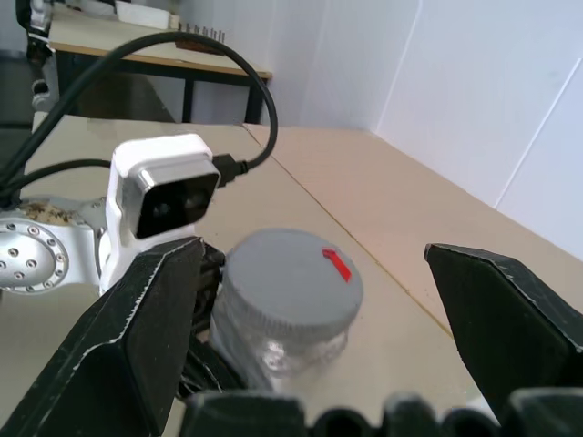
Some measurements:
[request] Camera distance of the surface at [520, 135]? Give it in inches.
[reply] The surface at [520, 135] lies at roughly 25.7 in from the camera.
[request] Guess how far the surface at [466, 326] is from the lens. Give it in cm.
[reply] The camera sees the surface at [466, 326] at a depth of 8.2 cm.
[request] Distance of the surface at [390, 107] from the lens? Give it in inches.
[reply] Looking through the camera, the surface at [390, 107] is about 35.6 in away.
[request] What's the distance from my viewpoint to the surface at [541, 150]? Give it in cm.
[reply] The distance from the camera to the surface at [541, 150] is 62.6 cm.
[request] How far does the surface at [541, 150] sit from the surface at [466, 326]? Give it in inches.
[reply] Taking depth into account, the surface at [466, 326] and the surface at [541, 150] are 27.3 in apart.
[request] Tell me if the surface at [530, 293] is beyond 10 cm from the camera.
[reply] no
